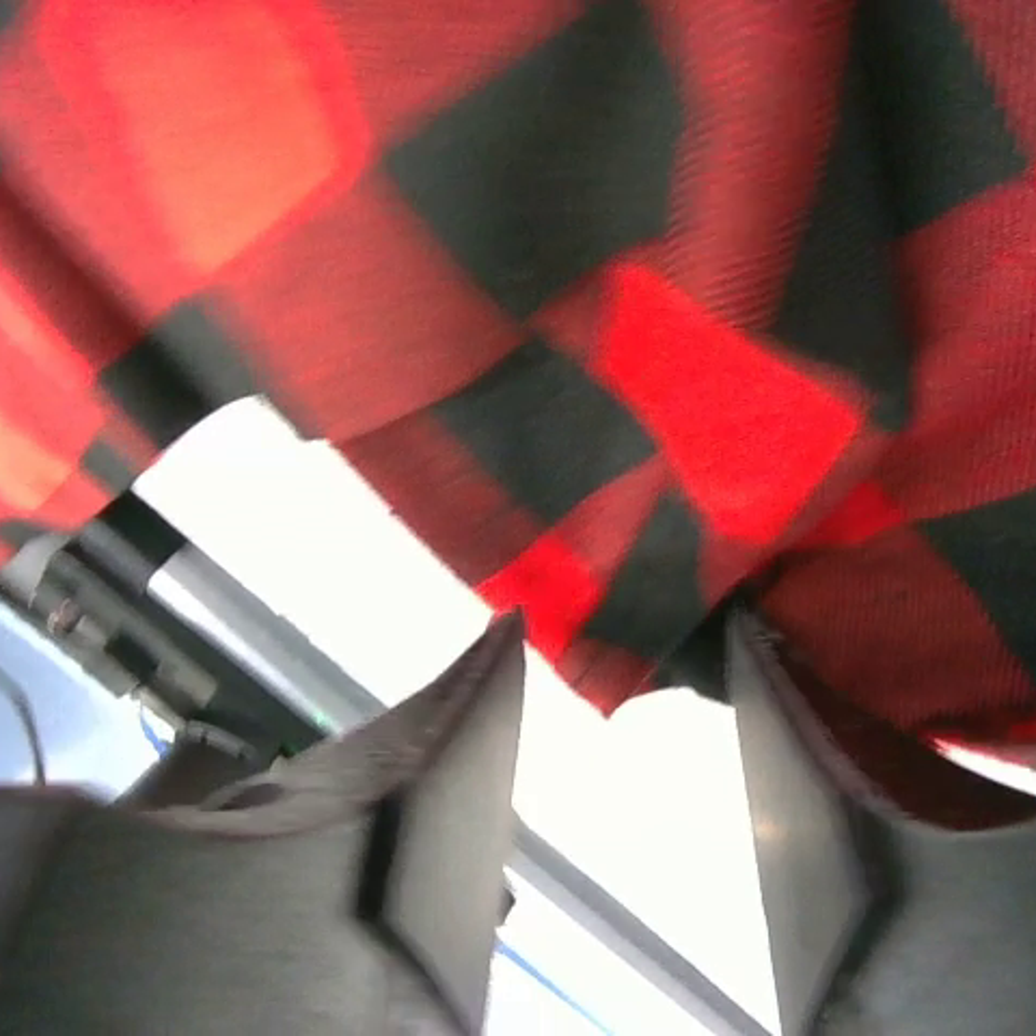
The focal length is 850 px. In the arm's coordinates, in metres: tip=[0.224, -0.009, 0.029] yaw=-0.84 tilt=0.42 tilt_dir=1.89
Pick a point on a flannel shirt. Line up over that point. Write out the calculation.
Flannel shirt: at (896, 322)
Spot straight below the gripper: (632, 626)
Offset right in the picture ≈ 0.034 m
Offset up in the picture ≈ 0.066 m
Picture right, in the arm's axes = (cos(yaw), sin(yaw)) = (cos(-0.84), sin(-0.84)) = (0.667, -0.745)
Picture up, in the arm's axes = (-sin(yaw), cos(yaw)) = (0.745, 0.667)
Move = offset right × picture right + offset up × picture up = 0.034 × (0.667, -0.745) + 0.066 × (0.745, 0.667) = (0.072, 0.019) m
Target = tip + move = (0.224, -0.009) + (0.072, 0.019) = (0.296, 0.010) m
Length of the move = √(0.072² + 0.019²) = 0.074 m
Lined up before moving (within 0.02 m)? 0.074 ≥ 0.02, so no
